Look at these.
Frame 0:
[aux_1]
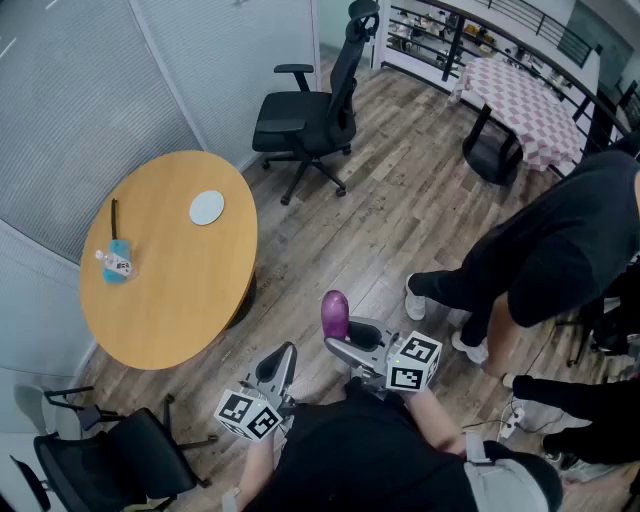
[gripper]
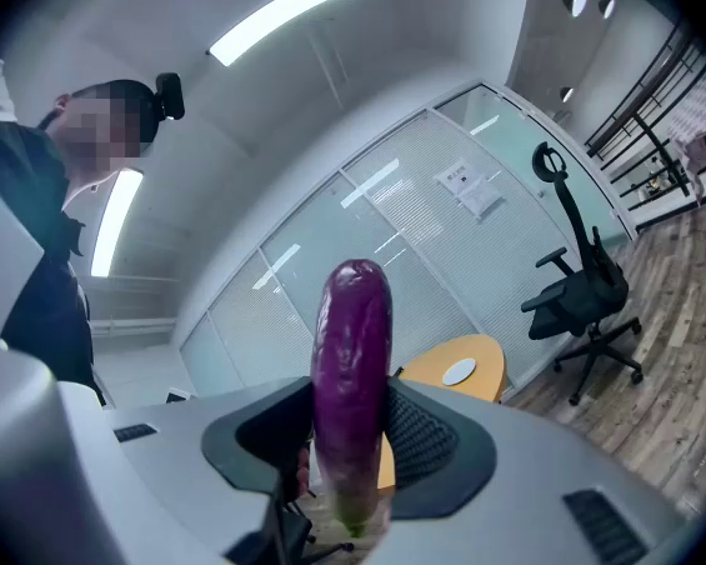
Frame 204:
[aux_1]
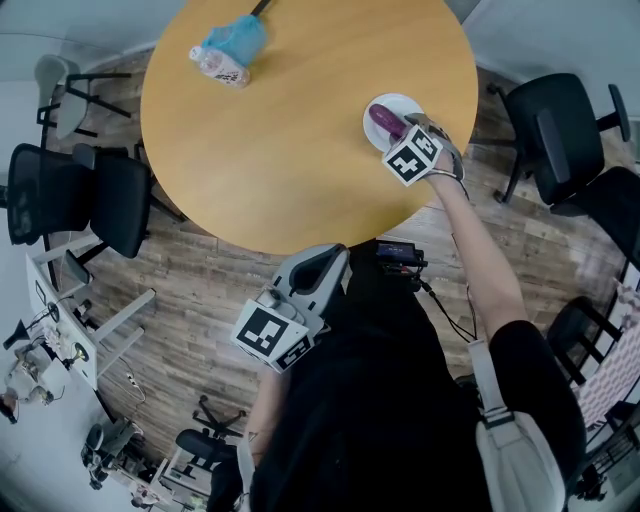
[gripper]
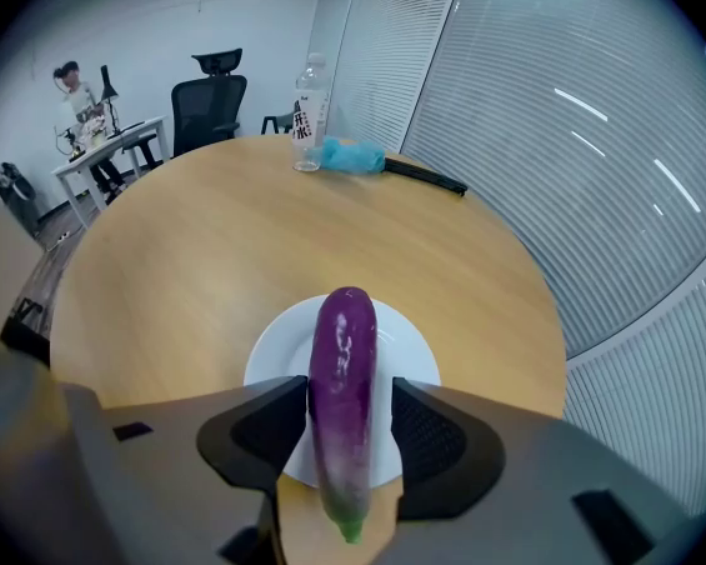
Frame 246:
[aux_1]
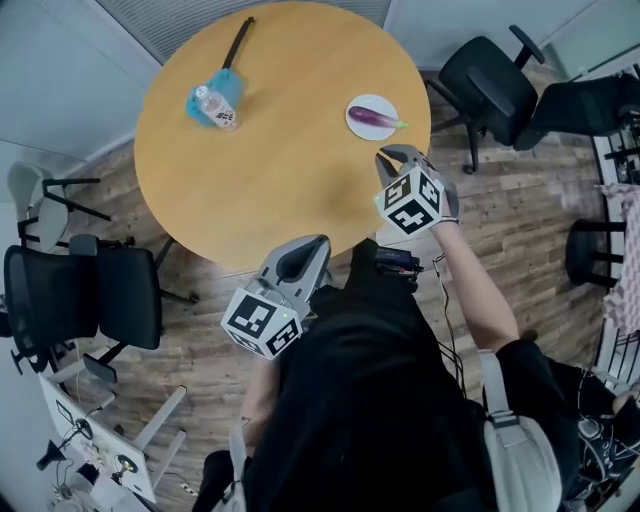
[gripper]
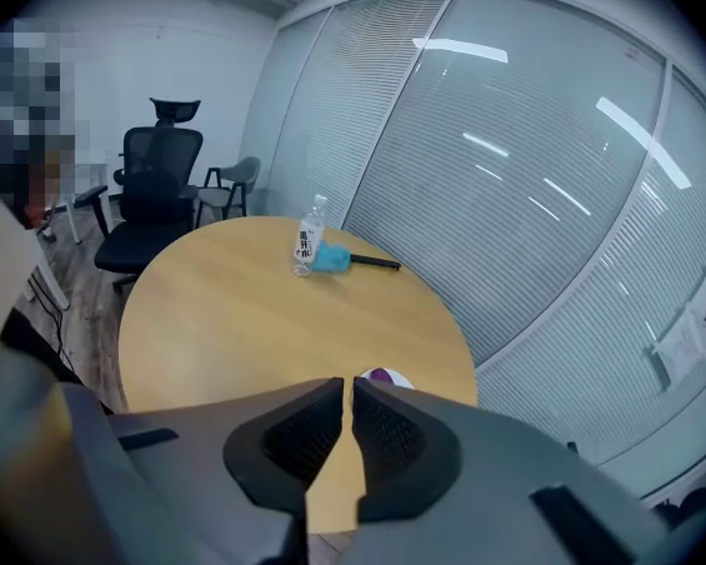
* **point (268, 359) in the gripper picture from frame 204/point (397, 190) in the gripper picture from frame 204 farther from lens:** point (397, 190) in the gripper picture from frame 204
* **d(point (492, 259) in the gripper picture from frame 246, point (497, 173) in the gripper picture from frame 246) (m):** 0.35
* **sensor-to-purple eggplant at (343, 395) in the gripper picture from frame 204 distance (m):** 0.10
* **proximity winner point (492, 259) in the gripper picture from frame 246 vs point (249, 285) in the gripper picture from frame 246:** point (249, 285) in the gripper picture from frame 246
